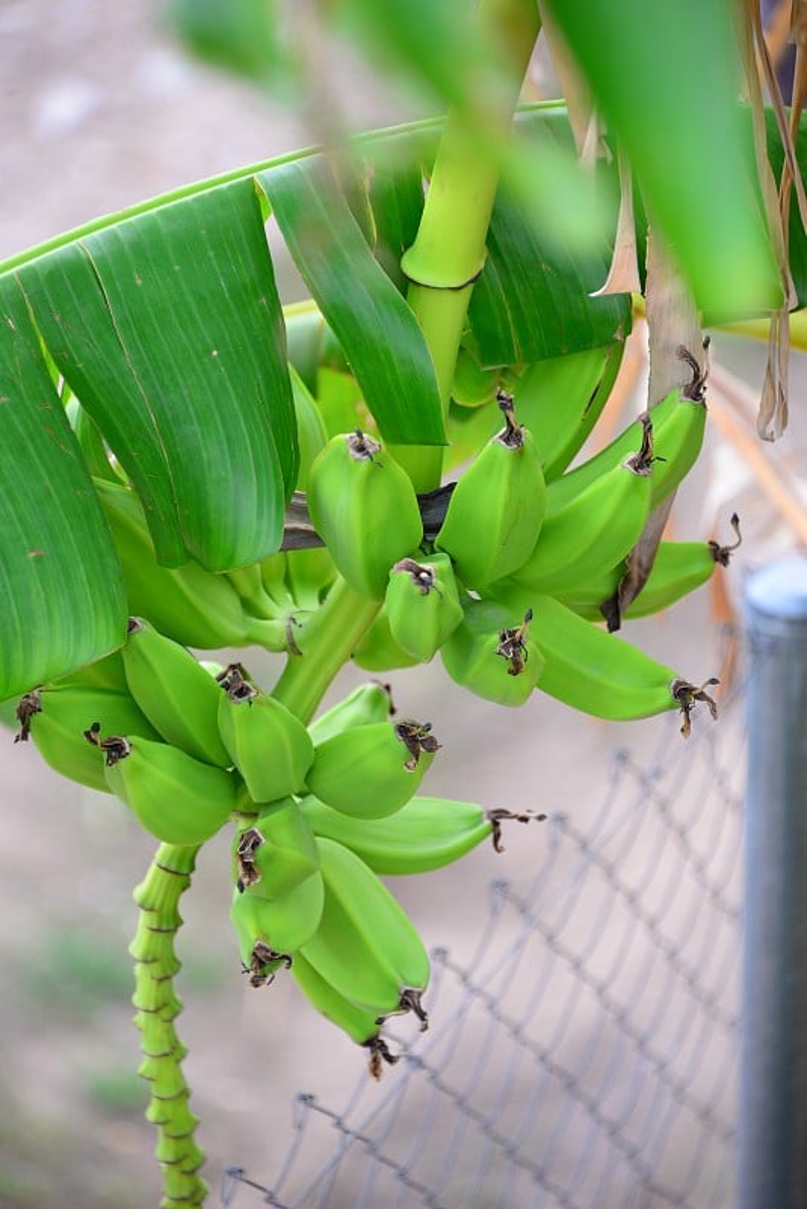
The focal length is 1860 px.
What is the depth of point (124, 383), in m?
0.994
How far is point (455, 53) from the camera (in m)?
0.551
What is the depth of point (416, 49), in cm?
54.4
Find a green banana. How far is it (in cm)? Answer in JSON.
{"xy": [413, 833], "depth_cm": 117.6}
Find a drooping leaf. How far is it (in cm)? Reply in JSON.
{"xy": [182, 367], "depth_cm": 99.9}
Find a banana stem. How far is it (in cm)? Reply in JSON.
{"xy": [325, 649], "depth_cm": 110.8}
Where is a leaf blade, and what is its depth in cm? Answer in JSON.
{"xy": [358, 303], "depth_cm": 100.3}
